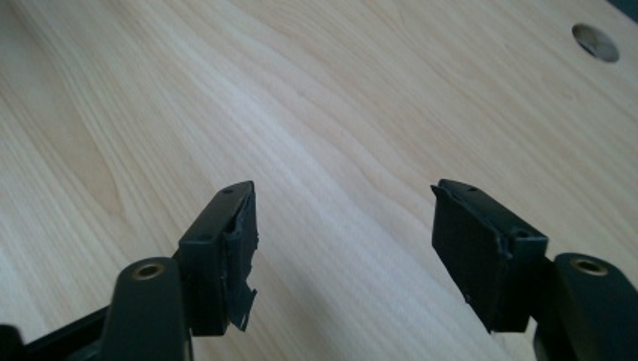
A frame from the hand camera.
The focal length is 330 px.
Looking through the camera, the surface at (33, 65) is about 6 in away.
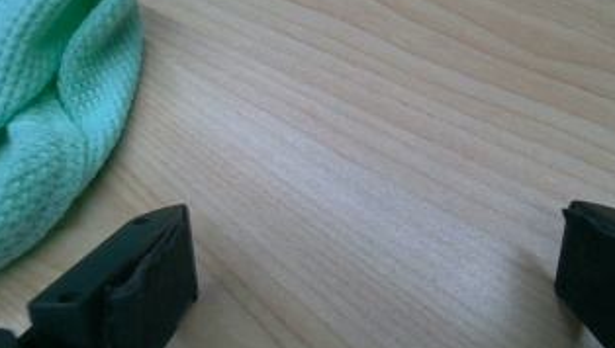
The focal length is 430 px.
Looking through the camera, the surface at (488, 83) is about 5 in away.
